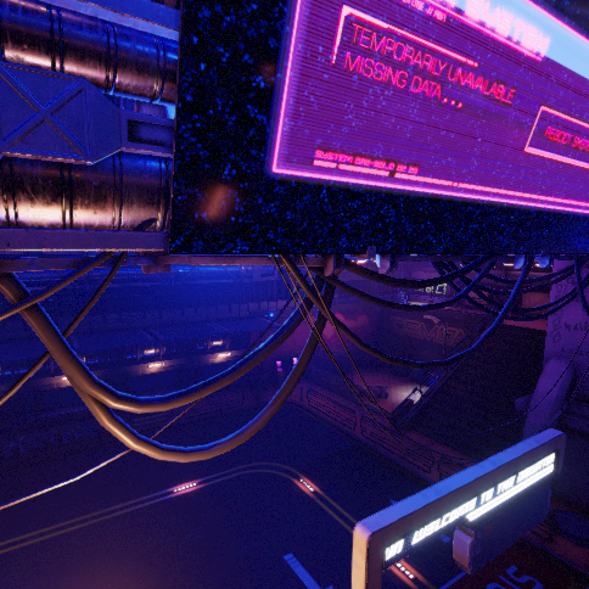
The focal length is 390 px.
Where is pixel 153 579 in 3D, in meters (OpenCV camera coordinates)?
(-4.71, 9.57, 12.65)

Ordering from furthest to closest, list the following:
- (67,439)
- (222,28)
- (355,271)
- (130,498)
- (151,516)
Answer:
(67,439), (130,498), (151,516), (355,271), (222,28)

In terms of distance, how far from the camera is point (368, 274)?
6169 millimetres

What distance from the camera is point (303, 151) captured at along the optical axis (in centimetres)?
441

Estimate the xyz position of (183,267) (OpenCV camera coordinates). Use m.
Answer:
(-7.41, -1.78, 25.79)

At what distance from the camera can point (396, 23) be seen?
4395 mm

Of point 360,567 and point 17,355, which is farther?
point 17,355

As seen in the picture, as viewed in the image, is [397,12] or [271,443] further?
[271,443]

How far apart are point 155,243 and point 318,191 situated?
200 centimetres

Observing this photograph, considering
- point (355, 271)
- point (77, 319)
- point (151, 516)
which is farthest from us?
point (151, 516)

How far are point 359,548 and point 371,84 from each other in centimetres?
563

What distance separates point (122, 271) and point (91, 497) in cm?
1239

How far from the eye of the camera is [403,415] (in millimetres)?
24865

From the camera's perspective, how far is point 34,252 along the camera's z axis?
20.7m

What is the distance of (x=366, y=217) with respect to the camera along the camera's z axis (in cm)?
532

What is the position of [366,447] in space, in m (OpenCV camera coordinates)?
(4.05, 8.60, 21.66)

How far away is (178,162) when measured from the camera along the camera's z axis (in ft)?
12.3

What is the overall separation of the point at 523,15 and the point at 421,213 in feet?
9.19

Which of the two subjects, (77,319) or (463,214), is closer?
(77,319)

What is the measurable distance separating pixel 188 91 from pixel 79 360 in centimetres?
312

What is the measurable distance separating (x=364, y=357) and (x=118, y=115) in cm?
3380

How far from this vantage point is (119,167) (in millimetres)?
4211

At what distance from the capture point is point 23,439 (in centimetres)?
1976
